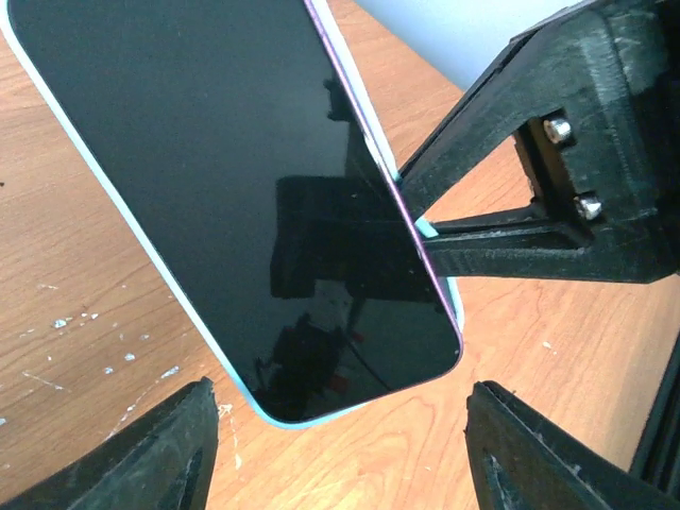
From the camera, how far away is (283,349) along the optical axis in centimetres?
12.7

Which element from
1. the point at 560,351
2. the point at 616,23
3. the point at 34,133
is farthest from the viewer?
the point at 560,351

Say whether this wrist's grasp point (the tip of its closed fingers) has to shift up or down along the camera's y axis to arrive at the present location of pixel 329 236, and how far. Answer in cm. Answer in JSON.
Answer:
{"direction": "up", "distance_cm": 4.0}

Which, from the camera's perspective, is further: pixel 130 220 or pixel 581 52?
pixel 130 220

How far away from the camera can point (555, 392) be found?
313 mm

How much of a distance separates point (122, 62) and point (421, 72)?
46.7 cm

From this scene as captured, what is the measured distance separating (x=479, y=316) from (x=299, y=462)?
180 millimetres

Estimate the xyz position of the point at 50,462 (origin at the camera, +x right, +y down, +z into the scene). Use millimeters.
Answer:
(-140, 101, 202)

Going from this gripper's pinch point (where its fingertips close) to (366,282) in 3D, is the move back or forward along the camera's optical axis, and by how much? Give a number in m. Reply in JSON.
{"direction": "forward", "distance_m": 0.022}

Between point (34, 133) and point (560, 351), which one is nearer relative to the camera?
point (34, 133)

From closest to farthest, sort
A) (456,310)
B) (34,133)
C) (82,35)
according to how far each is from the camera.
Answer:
1. (82,35)
2. (456,310)
3. (34,133)

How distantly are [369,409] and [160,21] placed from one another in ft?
0.768

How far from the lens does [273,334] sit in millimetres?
126

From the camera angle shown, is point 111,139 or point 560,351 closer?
point 111,139

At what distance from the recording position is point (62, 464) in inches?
7.96

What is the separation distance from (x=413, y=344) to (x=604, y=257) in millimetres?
54

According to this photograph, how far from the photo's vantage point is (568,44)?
0.281ft

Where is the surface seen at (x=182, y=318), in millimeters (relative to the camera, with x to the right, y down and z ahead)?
(-96, 39, 259)

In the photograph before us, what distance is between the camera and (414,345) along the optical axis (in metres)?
0.122

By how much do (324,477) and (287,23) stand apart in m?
0.227

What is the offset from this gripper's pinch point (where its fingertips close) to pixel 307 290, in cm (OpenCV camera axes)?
(-1.0, -2.5, 2.5)

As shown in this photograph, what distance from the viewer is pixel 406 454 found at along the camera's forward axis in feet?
0.837

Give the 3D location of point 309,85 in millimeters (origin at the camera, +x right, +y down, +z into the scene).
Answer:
(-7, -42, 102)

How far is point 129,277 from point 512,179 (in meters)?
0.380

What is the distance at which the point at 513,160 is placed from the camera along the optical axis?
463mm

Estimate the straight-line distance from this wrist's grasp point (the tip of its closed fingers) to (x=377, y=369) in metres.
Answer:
0.032

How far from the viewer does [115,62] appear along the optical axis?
105 millimetres
